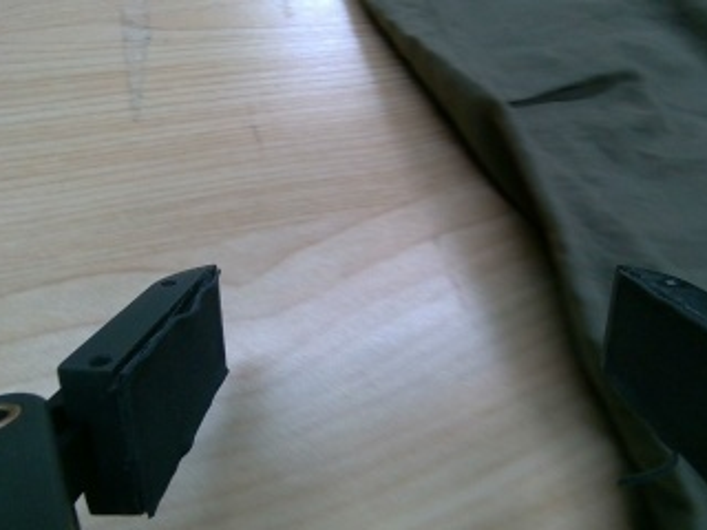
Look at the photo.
> What's the range from the camera to the shorts @ (677,142)?
Approximately 16.5 cm.
> I need to know which is nearer the camera, the spot at pixel (140,436) or the spot at pixel (135,193).
The spot at pixel (140,436).
> distance from camera to the spot at pixel (34,261)?
Approximately 13.2 cm.
> So which is further, the spot at pixel (292,120) or the spot at pixel (697,58)?
The spot at pixel (697,58).
